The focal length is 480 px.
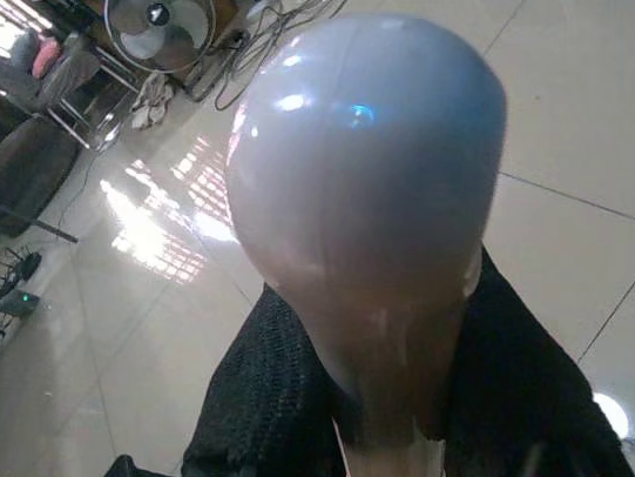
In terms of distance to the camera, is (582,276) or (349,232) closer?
(349,232)

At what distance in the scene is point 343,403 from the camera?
0.221 ft

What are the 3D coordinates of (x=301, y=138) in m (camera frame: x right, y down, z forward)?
(-0.002, -0.011, 0.054)

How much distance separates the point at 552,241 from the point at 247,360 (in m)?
0.78

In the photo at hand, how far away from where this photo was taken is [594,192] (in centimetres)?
73.9

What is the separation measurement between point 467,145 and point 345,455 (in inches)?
2.18

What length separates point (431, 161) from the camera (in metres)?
0.05

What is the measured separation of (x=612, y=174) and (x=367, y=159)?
829mm

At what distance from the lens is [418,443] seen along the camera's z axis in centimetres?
7.4

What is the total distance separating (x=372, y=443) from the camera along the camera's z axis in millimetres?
73

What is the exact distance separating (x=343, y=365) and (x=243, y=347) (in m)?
0.02

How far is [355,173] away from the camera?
5.3cm

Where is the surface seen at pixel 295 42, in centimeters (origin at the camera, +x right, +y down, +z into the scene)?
(-0.3, -2.5, 6.1)

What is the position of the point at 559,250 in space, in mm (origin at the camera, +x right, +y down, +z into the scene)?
(381, 20, 734)

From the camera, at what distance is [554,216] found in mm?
763

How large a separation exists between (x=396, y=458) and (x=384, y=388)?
0.074ft

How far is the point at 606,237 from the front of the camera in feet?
2.29

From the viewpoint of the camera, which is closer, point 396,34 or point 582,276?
point 396,34

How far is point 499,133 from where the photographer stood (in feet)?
0.19

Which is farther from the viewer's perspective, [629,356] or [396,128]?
[629,356]

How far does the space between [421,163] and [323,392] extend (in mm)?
33
